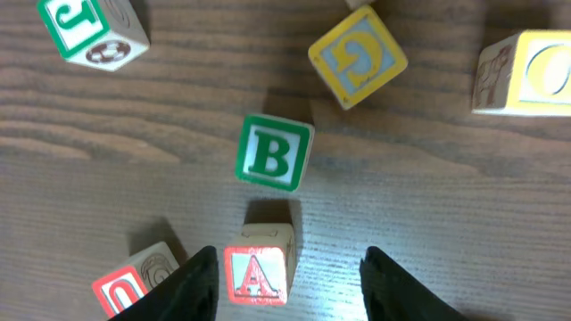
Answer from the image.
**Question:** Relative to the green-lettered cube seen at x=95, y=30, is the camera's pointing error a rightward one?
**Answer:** yes

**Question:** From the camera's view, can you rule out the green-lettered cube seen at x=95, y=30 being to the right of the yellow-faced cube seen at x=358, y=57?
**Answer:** yes

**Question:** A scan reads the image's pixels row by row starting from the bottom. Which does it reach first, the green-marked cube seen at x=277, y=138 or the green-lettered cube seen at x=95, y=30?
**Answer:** the green-marked cube

